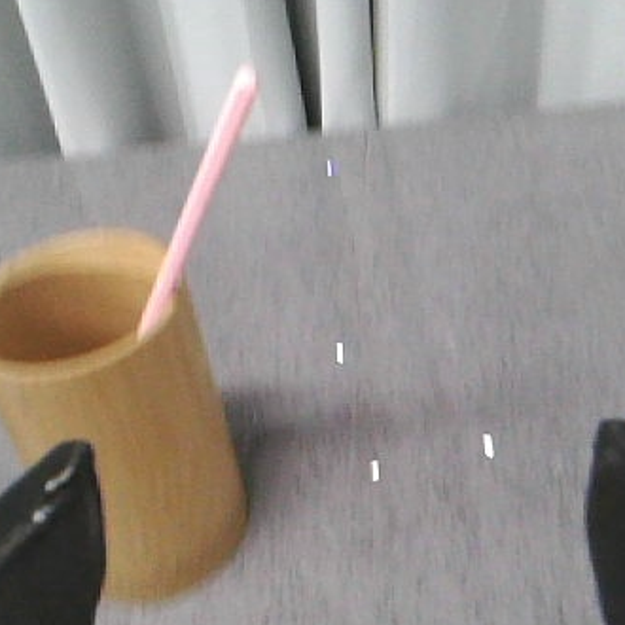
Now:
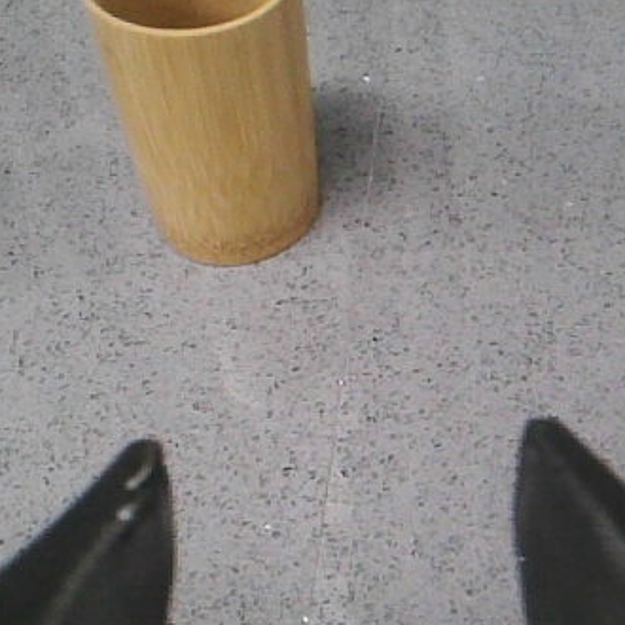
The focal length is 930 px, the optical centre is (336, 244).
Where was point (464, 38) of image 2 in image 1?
[431, 300]
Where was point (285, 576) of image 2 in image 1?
out of view
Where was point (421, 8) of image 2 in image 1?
[386, 275]
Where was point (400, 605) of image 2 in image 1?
out of view
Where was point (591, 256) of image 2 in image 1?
hidden
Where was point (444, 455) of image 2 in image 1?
out of view
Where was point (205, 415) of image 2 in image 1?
out of view
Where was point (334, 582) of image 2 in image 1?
out of view
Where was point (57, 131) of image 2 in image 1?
hidden
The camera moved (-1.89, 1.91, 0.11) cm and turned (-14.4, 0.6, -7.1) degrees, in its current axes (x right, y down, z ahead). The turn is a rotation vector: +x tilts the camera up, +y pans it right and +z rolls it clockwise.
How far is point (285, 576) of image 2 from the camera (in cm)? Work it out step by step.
Match in image 1: out of view, so can't triangulate
Estimated depth ≈ 32.6 cm
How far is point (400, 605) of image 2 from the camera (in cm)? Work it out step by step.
Match in image 1: out of view, so can't triangulate
Estimated depth ≈ 31.9 cm
